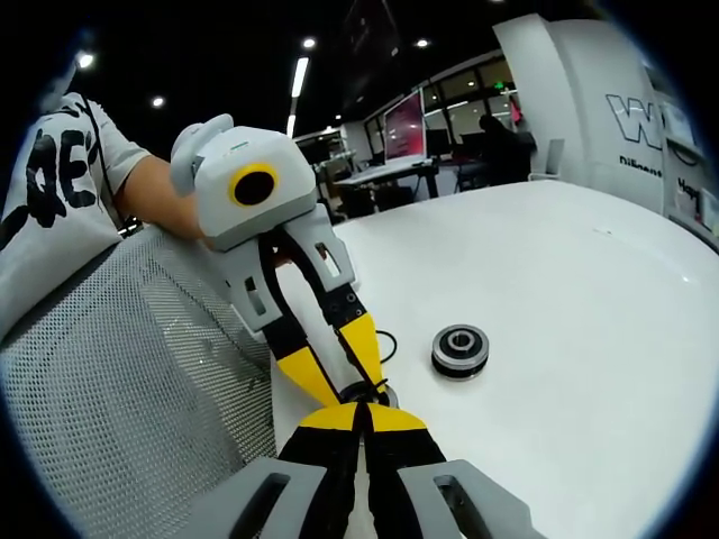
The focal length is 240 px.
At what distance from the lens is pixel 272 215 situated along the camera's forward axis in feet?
0.43

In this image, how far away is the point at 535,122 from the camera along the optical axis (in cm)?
127.2

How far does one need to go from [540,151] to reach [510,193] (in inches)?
63.07

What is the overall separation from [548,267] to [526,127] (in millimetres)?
2173

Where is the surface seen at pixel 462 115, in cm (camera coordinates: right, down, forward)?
(144.2, -246.3, 257.1)

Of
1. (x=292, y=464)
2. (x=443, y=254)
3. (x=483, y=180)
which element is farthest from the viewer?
(x=483, y=180)

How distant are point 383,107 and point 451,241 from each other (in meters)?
4.63

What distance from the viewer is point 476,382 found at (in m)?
0.14

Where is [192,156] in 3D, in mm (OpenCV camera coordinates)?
(-98, -74, 95)

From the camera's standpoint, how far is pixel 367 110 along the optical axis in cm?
370.1

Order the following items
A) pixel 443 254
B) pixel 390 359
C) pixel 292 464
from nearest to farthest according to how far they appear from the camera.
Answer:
pixel 292 464 → pixel 390 359 → pixel 443 254

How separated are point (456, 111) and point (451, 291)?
3734mm

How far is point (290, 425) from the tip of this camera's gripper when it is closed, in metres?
0.07

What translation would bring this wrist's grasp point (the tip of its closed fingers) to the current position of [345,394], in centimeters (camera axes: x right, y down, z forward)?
(-1.5, 0.8, 1.4)

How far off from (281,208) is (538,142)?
2.31 metres

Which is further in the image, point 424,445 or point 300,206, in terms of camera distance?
point 300,206

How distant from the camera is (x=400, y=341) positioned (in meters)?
0.20

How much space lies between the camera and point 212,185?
3.66 inches

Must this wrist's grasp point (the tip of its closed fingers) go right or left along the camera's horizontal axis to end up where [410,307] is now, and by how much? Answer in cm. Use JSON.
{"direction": "right", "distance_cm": 4.4}

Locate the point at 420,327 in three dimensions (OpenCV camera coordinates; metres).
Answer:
(0.052, 0.038, 0.207)

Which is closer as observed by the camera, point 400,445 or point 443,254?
point 400,445

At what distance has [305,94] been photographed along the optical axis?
271.7 centimetres

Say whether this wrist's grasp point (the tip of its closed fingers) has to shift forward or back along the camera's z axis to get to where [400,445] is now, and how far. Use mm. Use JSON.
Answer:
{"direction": "back", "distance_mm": 59}

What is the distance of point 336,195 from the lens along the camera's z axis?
10.881ft

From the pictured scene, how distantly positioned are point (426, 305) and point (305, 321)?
132 mm

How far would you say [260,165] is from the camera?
10.1 cm

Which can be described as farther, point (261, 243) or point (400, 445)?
point (261, 243)
